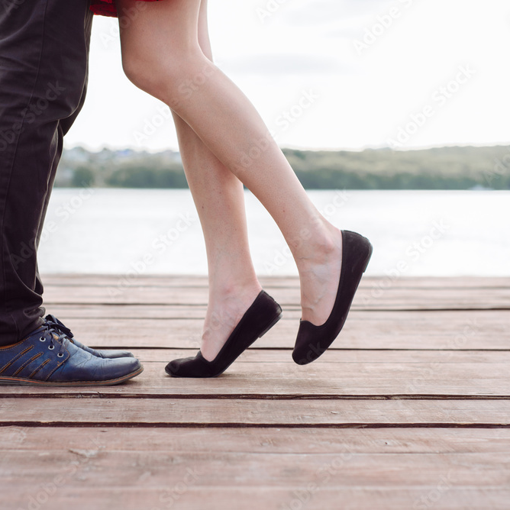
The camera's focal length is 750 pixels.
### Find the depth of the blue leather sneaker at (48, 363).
roughly 119.0 cm

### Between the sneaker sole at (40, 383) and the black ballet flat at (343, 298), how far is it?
roughly 50.0 cm

